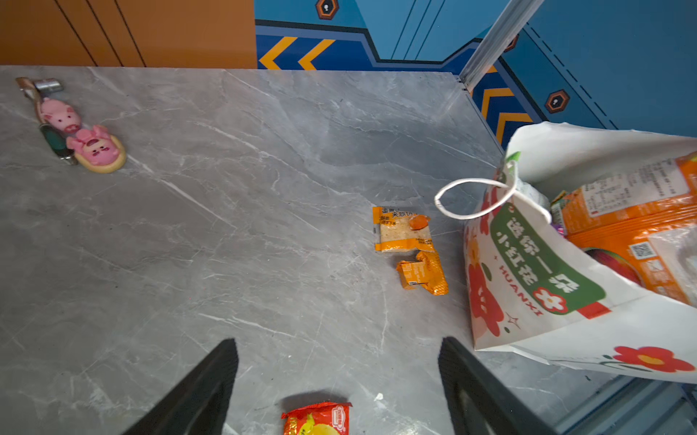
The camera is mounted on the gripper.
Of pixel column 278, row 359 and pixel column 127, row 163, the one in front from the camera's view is pixel column 278, row 359.
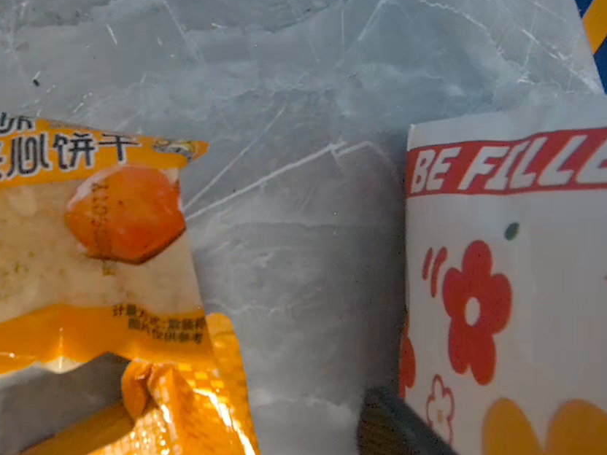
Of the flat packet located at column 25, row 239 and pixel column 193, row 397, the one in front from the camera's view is the flat packet located at column 25, row 239.
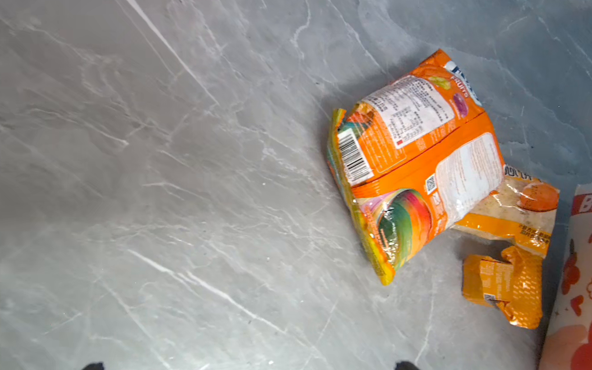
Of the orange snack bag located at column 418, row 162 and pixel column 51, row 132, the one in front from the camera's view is pixel column 51, row 132.
